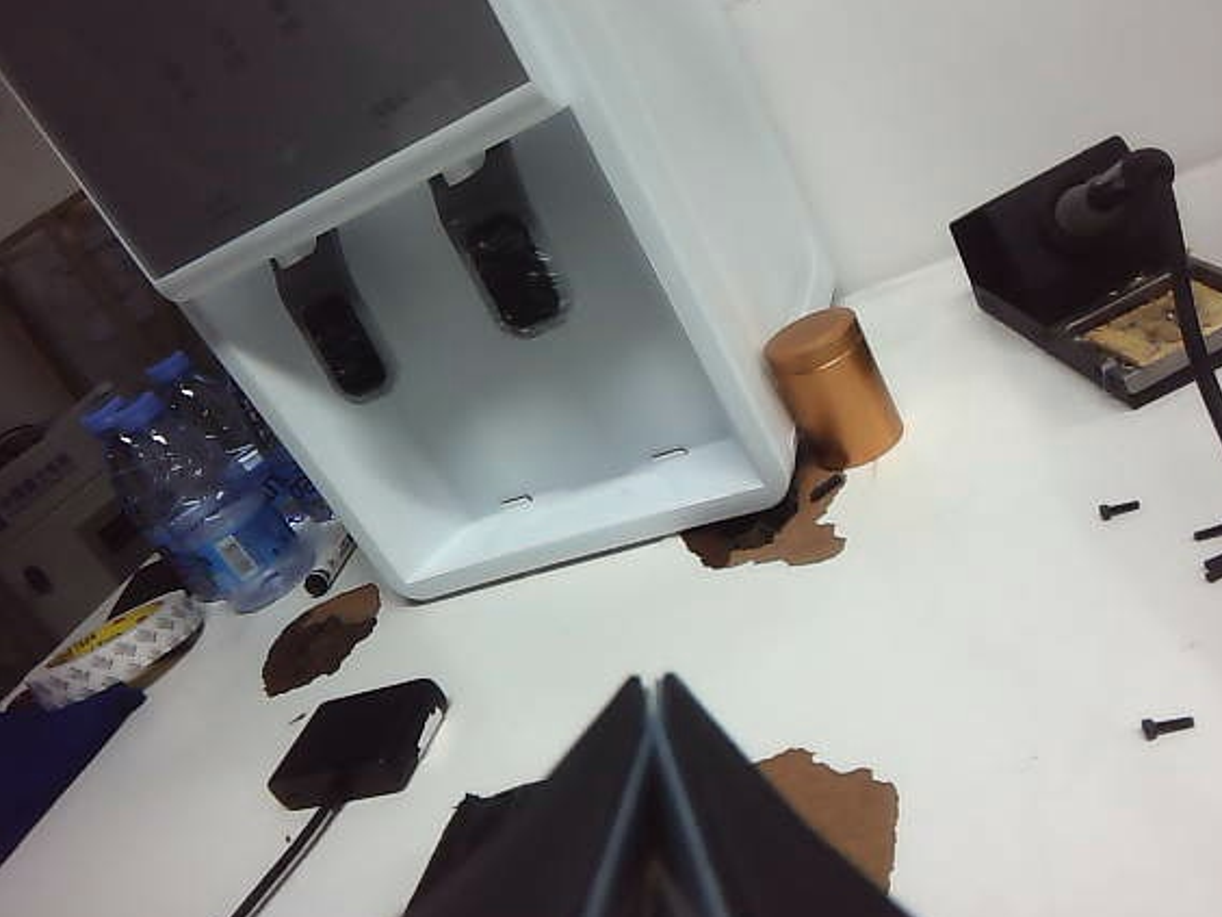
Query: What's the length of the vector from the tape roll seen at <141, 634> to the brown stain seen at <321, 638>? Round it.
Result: approx 15 cm
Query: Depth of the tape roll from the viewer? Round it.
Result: It's roughly 66 cm from the lens.
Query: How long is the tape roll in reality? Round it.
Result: 12 cm.
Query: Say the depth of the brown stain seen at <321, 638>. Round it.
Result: It's about 59 cm away.
